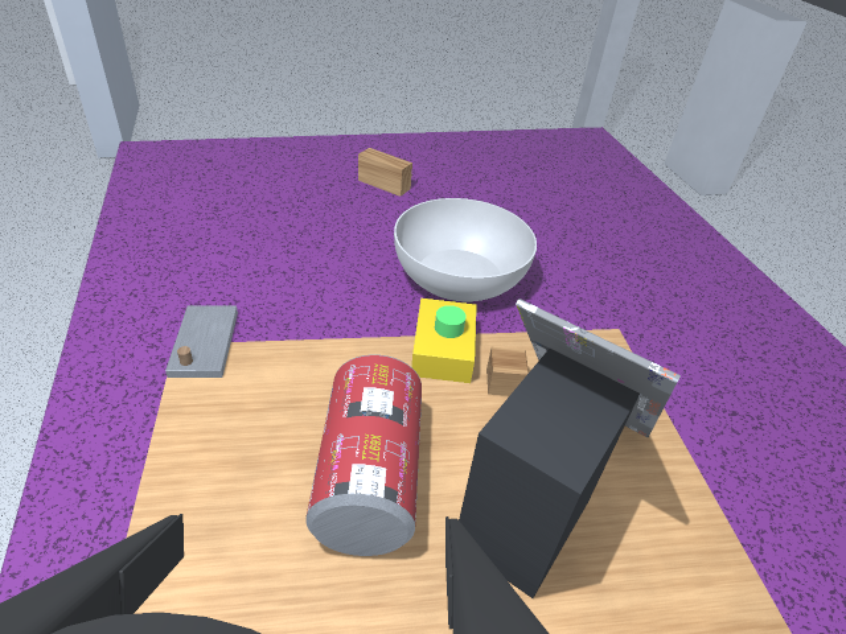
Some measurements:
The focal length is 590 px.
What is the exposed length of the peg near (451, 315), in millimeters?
15

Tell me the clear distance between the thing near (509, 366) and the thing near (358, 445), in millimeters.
64

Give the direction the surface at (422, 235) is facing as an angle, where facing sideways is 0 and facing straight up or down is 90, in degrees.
36

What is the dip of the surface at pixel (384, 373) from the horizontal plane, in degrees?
9

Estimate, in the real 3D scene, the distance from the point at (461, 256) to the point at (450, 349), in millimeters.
172

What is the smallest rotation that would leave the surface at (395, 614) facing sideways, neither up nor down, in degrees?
90

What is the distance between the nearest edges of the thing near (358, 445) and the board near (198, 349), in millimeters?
101

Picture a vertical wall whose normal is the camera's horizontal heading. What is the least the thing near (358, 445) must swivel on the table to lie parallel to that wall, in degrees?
88

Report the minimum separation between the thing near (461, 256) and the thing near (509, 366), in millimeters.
66

